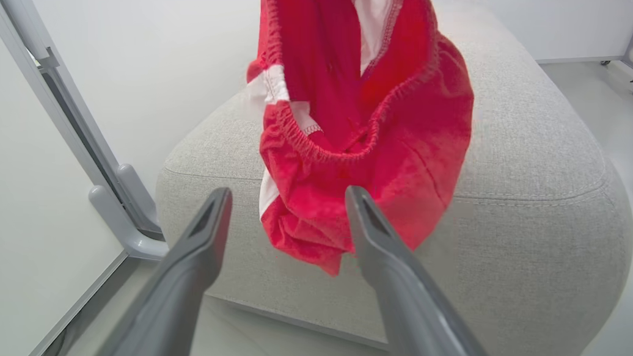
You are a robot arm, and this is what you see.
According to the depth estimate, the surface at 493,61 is 17 inches from the camera.
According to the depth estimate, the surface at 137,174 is 26 inches from the camera.
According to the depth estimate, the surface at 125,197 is 25 inches from the camera.
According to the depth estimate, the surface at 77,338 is 22 inches from the camera.
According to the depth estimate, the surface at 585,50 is 47 inches from the camera.
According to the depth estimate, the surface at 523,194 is 10 inches from the camera.
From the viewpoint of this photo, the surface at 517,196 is 10 inches away.
